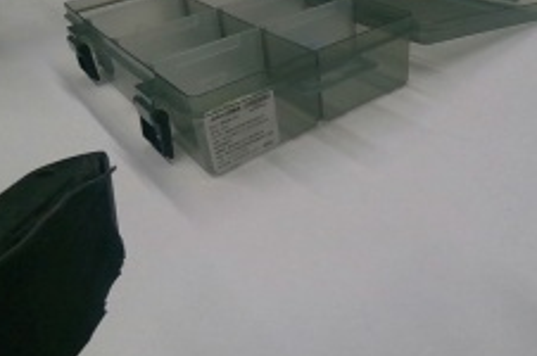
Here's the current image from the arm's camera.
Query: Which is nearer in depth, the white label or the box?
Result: white label
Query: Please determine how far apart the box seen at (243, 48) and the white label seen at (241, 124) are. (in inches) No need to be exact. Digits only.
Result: 2
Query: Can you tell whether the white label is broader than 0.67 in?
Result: Yes.
